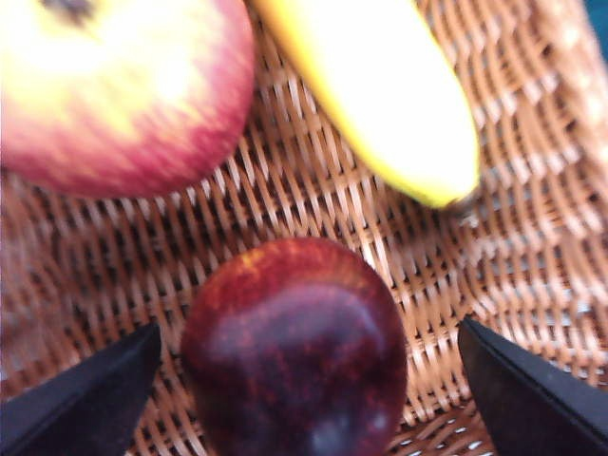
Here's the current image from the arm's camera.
Is the red-yellow apple right of the gripper or left of it? Use a full sentence.
Measured against the claw, the red-yellow apple lies left.
how far sideways is the glossy dark maroon plum from the tool tip
Use a full sentence.
The left/right gap between the gripper fingers and the glossy dark maroon plum measures 0.004 m to the left.
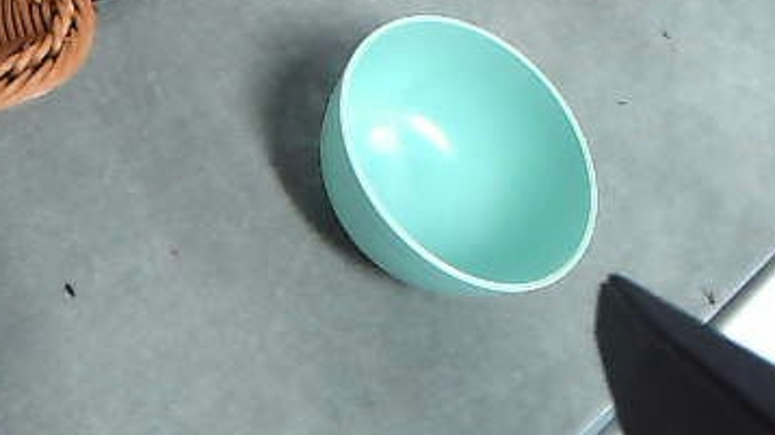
Is the teal bowl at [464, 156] right of the gripper or left of it? Use a full sentence.
Measured against the claw, the teal bowl lies right.
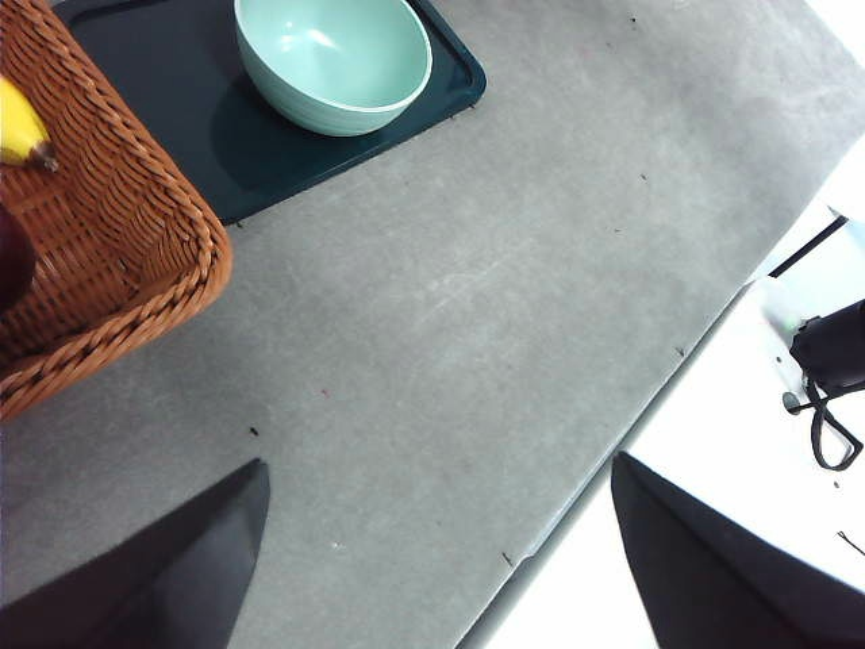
Is the plum at [12, 258] right of the gripper or left of it? Use a full sentence.
Measured against the claw, the plum at [12, 258] lies left.
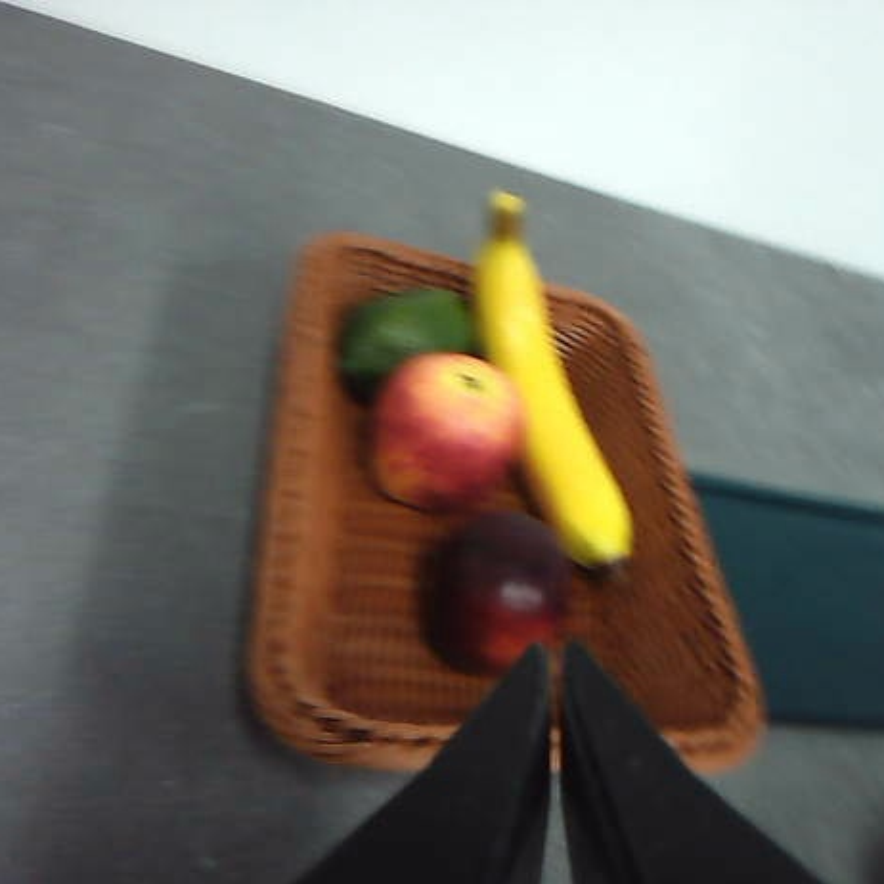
Is the wicker basket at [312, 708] right of the gripper or left of it? Use a full sentence.
Measured against the claw, the wicker basket lies left.
